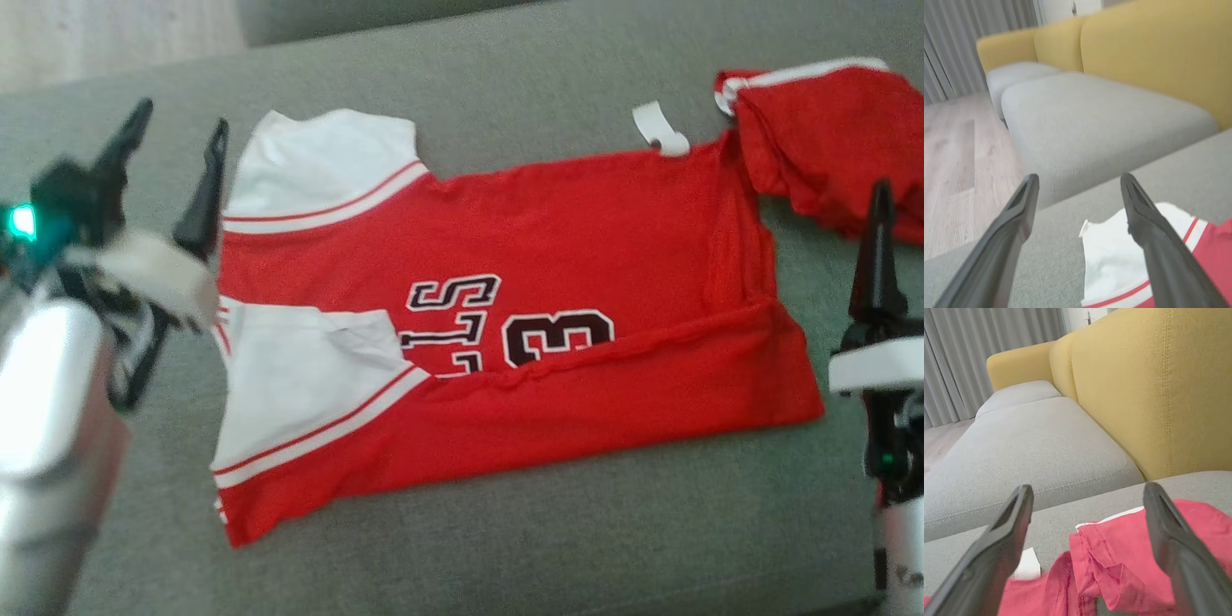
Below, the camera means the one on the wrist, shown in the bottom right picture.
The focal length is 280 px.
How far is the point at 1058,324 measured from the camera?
3.380 meters

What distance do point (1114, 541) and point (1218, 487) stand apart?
0.236 metres

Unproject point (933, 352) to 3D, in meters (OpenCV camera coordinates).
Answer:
(-1.686, -1.278, 3.237)

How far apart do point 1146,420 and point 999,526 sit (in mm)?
531

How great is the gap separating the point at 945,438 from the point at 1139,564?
2.908 metres

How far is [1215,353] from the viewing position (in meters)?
0.481

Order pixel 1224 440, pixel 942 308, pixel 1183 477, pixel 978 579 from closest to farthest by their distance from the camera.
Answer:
pixel 978 579 < pixel 1183 477 < pixel 1224 440 < pixel 942 308

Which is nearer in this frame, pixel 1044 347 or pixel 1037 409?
pixel 1037 409

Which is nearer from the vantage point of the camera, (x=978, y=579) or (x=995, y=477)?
(x=978, y=579)

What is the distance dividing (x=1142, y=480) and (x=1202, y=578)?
22.43 inches

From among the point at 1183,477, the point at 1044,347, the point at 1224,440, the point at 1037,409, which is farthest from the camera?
the point at 1044,347

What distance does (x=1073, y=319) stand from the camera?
2711 millimetres

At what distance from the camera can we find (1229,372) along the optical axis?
19.43 inches

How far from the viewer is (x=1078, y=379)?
1.408m

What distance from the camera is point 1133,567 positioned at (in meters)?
0.217

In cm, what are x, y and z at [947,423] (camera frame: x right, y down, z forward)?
(-166.3, -49.5, 352.8)

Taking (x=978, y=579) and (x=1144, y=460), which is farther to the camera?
(x=1144, y=460)

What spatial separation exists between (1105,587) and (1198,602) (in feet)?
0.532

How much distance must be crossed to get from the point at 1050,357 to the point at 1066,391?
3.038 ft

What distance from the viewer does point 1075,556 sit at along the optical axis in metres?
0.260

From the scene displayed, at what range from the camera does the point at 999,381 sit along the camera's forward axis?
2.696 metres

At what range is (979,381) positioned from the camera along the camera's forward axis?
3.433m

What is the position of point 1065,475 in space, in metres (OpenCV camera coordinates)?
(-0.028, 0.030, 0.593)
